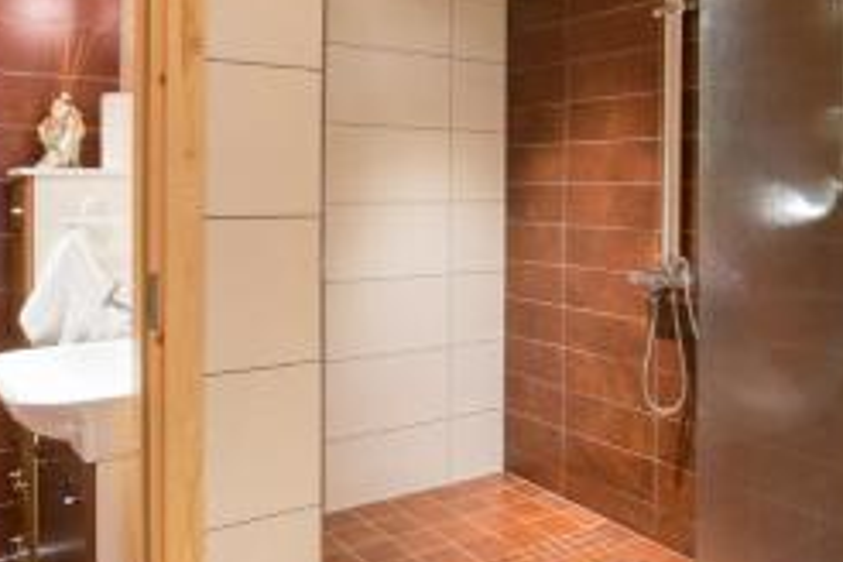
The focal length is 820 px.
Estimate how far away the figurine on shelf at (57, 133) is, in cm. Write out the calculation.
Edges: (64, 91), (67, 167)
Real size ≈ 24.3 cm
Apparent size = sqrt((67 - 64)^2 + (167 - 91)^2) = 76 px
Distance = focal length * real size / apparent size = 820 * 24.3 / 76 = 262.2 cm
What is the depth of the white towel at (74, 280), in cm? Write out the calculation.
Edges: (74, 230), (74, 343)
Real size ≈ 32.5 cm
Apparent size = 343 - 230 = 113 px
Distance = focal length * real size / apparent size = 820 * 32.5 / 113 = 235.8 cm
